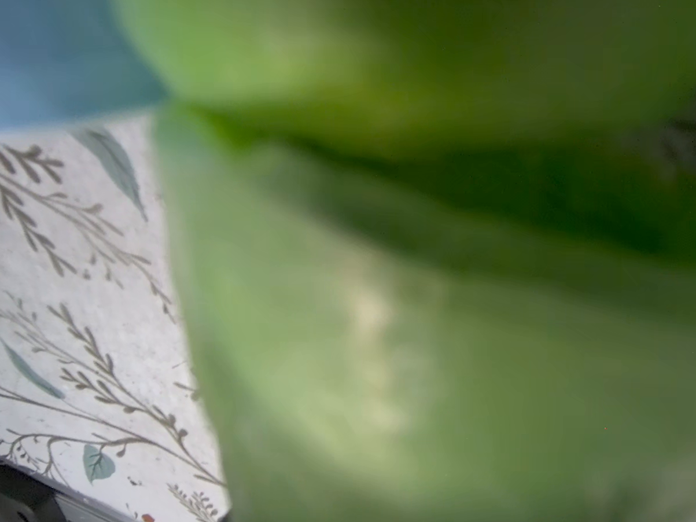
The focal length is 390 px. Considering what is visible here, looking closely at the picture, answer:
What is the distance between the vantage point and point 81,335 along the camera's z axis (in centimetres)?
12.9

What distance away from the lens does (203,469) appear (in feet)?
0.461

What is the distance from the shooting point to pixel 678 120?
1.83 inches

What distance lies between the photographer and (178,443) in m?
0.138

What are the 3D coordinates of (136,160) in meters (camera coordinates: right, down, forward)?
(-0.043, -0.019, 0.088)

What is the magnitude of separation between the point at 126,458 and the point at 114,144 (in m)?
0.121

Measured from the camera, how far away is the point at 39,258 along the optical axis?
118 mm

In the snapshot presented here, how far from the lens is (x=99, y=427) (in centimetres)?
15.5

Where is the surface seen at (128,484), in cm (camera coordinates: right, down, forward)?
(-8.8, 8.5, 16.9)

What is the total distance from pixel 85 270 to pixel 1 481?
0.170m

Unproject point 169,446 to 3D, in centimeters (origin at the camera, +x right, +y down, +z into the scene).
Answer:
(-6.0, 6.0, 14.2)

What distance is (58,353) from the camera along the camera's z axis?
139 millimetres

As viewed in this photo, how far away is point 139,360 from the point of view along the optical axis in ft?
0.405

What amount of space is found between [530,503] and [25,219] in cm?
13.1

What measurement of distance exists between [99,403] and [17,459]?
9.7 centimetres

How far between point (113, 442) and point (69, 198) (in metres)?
0.096

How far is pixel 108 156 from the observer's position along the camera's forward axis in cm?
9.1
